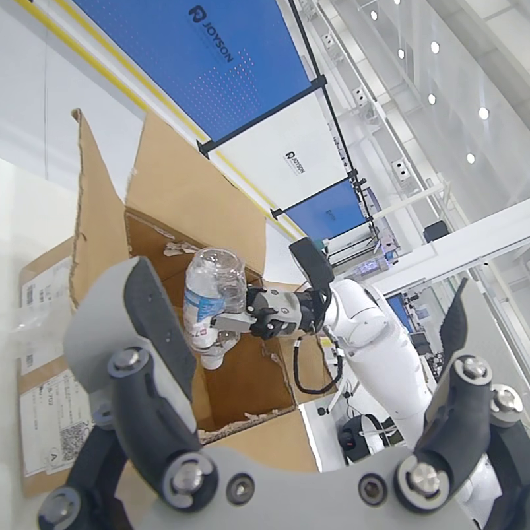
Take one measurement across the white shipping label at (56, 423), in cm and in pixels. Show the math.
Physical size ~ 8.0 cm
Opposite edges: (52, 378), (60, 469)
Size in the image = sqrt((60 - 52)**2 + (469 - 378)**2) = 91 px
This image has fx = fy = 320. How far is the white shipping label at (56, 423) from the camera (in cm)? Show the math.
Distance from the camera = focal length * physical size / size in the image = 320 * 8.0 / 91 = 28.1 cm
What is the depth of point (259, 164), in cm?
302.7
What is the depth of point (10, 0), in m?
1.26
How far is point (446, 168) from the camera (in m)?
7.77
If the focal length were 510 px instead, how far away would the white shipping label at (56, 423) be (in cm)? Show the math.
Distance from the camera = focal length * physical size / size in the image = 510 * 8.0 / 91 = 44.8 cm
